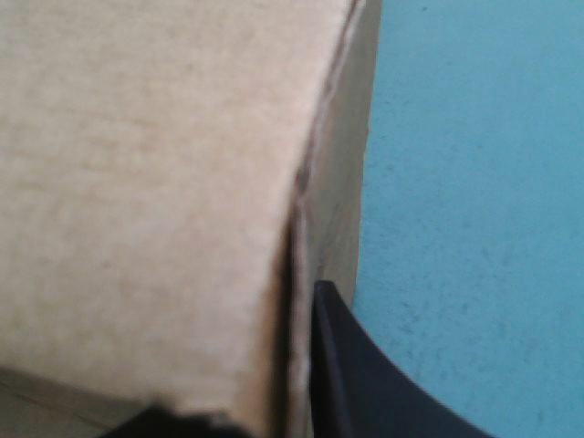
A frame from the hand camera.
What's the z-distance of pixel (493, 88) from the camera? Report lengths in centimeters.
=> Approximately 28.0 cm.
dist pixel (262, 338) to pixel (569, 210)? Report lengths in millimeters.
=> Approximately 225 mm.
